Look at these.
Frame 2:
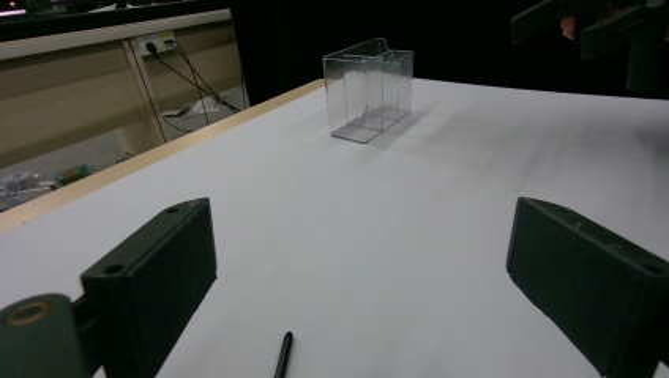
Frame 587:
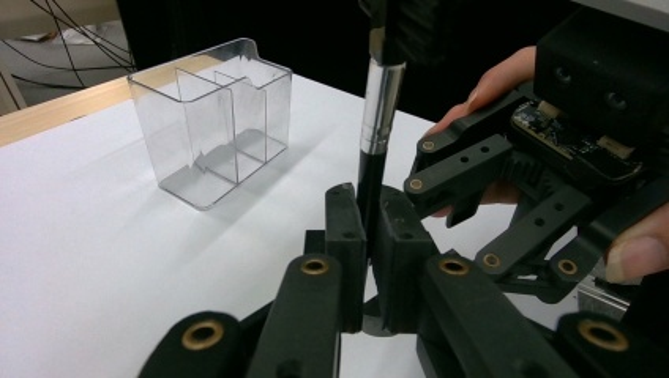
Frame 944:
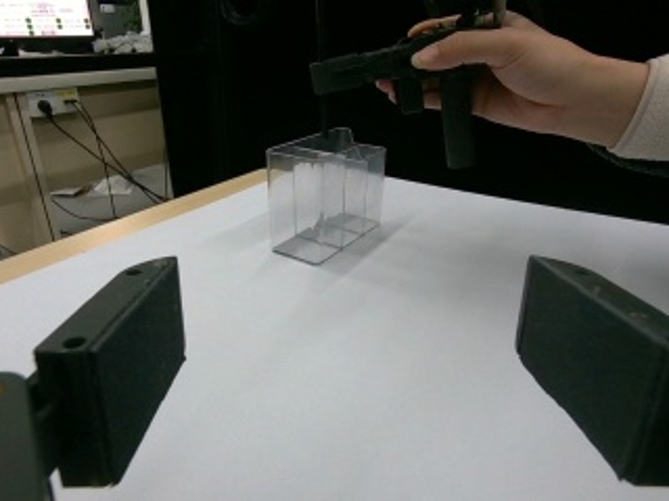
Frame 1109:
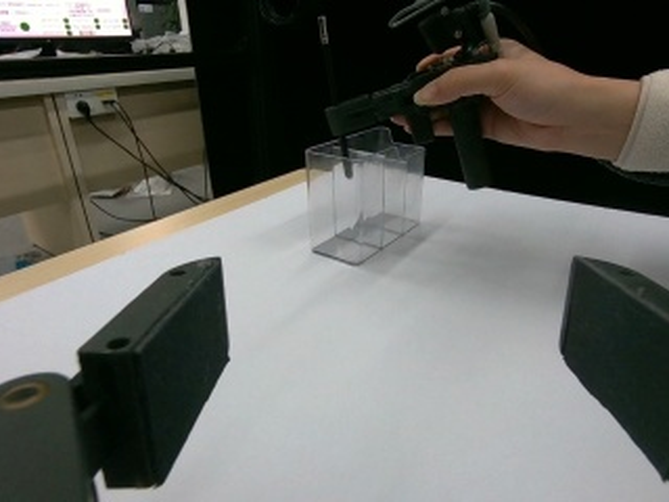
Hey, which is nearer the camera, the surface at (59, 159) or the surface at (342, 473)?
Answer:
surface at (342, 473)
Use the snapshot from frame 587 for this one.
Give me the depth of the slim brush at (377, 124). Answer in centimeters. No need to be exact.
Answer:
8
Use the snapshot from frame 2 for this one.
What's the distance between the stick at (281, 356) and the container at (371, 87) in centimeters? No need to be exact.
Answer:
31
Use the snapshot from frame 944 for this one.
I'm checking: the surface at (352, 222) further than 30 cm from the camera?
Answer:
yes
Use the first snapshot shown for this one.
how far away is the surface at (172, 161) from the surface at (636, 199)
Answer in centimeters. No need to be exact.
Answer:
50
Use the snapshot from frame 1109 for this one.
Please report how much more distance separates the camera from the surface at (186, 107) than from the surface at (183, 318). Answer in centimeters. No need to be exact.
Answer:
170
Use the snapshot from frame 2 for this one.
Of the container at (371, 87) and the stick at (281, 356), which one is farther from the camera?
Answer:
container
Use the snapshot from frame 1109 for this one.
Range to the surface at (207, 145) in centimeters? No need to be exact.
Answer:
173
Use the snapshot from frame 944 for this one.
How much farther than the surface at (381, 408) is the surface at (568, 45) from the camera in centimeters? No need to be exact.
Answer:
4
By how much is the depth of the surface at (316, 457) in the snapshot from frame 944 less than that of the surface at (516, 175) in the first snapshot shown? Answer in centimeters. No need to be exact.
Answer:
11
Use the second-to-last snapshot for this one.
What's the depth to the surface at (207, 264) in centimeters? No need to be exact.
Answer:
43
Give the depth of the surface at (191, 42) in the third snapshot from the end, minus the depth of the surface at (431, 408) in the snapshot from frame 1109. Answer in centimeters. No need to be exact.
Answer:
116
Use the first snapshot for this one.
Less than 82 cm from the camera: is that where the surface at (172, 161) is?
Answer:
yes
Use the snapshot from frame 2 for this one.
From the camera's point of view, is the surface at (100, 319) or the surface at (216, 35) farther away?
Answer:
surface at (216, 35)
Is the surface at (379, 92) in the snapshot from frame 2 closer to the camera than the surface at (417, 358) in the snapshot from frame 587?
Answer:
no
